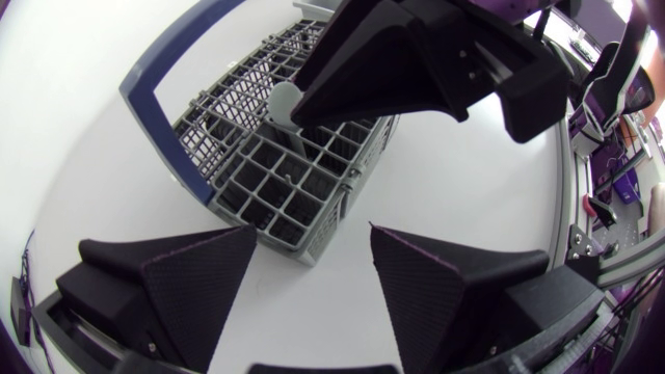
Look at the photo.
Q1. Is pixel (387,69) less than 20 cm from the camera?
A: No
B: Yes
A1. B: Yes

Q2. How far off is pixel (243,46) from pixel (389,224)?
A: 156.4 cm
B: 43.3 cm
C: 22.7 cm
D: 82.2 cm
A2. B: 43.3 cm

Q3. Can you tell how far pixel (232,39) is from the camera?
A: 30.3 cm
B: 64.1 cm
C: 44.1 cm
A3. C: 44.1 cm

Q4. Depth check: which is nearer the camera, pixel (483,177) or pixel (243,46)?
A: pixel (243,46)
B: pixel (483,177)
A4. B: pixel (483,177)

